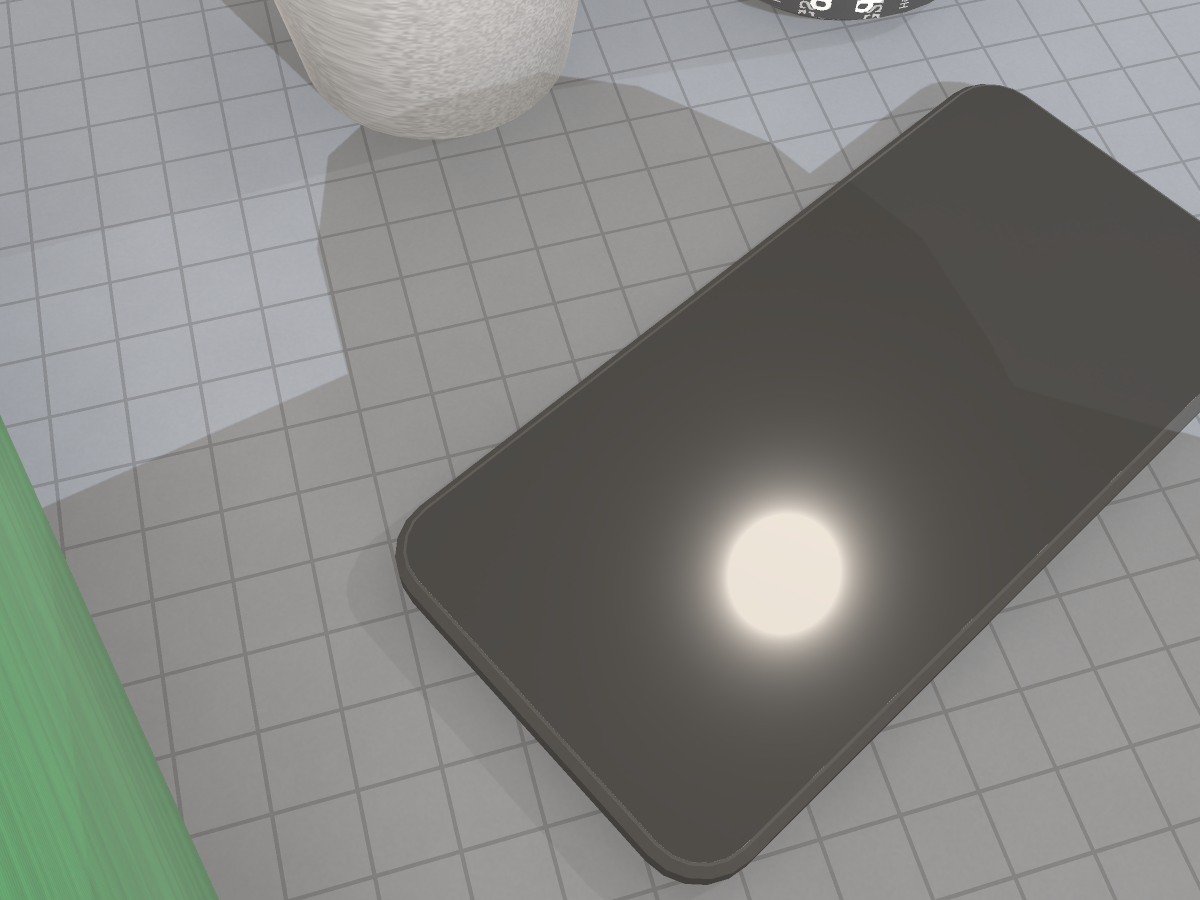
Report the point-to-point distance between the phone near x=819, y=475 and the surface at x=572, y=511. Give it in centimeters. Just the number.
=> 4.2
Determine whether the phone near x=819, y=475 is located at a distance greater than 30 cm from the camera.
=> No
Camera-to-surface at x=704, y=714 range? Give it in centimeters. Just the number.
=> 19.4
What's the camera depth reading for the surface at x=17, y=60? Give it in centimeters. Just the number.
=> 26.4
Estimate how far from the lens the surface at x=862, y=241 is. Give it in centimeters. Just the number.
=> 23.7
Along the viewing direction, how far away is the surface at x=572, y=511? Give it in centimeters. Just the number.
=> 20.9
